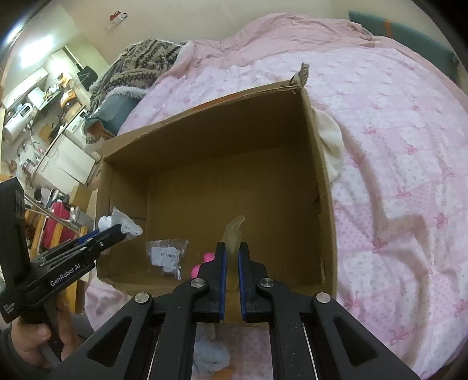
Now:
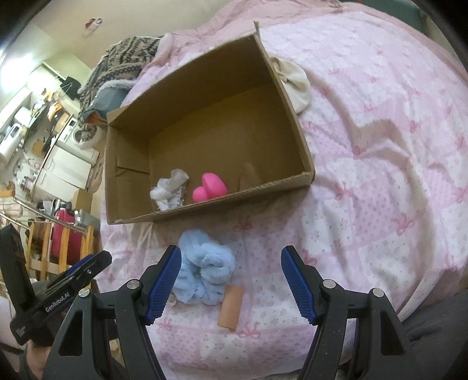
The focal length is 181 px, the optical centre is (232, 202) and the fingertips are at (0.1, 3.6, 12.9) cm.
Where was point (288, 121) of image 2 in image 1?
[319, 205]
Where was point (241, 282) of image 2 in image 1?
[232, 364]
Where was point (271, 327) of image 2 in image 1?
out of view
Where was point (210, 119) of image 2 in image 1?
[222, 175]
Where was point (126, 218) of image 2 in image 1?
[117, 282]
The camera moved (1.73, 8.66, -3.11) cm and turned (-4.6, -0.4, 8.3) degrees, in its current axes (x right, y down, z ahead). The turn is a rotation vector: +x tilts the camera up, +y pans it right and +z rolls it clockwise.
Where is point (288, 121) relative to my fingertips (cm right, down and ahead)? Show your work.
In image 1: (319, 205)
Lens distortion: too large to triangulate
Depth ~ 22.6 cm
Right of the camera ~ 7.9 cm
Down from the camera ~ -11.4 cm
From the fingertips = (right, down, depth) - fingertips = (7.9, -11.4, 22.6) - (0.1, 3.6, 12.9) = (7.8, -15.0, 9.7) cm
Between the fingers? no
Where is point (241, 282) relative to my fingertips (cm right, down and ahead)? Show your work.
In image 1: (232, 364)
Lens distortion: too large to triangulate
Depth ~ 19.8 cm
Right of the camera ~ 1.1 cm
Down from the camera ~ 9.5 cm
From the fingertips = (right, down, depth) - fingertips = (1.1, 9.5, 19.8) - (0.1, 3.6, 12.9) = (1.0, 5.9, 6.9) cm
Between the fingers? no
